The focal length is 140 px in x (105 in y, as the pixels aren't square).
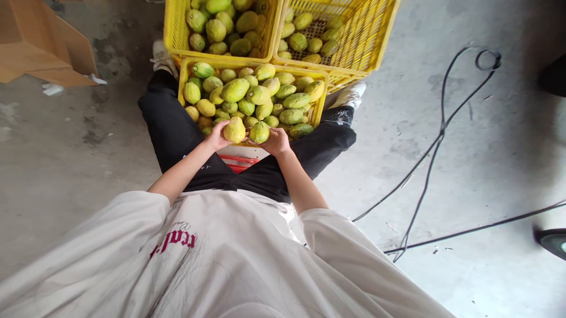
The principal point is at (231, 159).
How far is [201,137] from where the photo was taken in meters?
0.444

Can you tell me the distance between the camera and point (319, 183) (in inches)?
31.07

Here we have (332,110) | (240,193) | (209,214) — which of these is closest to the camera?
(209,214)

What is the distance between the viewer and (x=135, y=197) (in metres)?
0.242

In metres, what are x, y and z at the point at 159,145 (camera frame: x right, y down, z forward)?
(-0.200, -0.052, 0.383)

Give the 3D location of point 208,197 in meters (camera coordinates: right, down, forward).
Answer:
(-0.046, 0.101, 0.274)

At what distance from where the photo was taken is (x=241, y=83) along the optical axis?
0.377m

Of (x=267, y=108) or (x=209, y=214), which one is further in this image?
(x=267, y=108)

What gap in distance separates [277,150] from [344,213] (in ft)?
2.771

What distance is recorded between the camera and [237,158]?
0.657 m

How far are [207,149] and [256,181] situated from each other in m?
0.173

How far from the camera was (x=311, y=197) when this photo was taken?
299mm

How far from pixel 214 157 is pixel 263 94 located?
0.278m

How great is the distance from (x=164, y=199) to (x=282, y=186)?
276mm

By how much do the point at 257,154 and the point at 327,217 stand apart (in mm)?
511

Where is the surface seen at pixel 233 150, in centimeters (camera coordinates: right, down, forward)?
(1.0, -6.5, 73.2)

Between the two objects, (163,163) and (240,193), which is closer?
(240,193)

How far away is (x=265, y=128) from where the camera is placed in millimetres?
392

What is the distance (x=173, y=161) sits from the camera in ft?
1.260

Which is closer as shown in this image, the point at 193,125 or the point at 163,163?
the point at 163,163

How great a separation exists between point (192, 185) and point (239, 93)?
1.165 ft

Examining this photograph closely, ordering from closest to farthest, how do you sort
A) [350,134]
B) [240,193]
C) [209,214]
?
[209,214] → [240,193] → [350,134]

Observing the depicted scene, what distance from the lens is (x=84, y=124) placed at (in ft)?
2.418
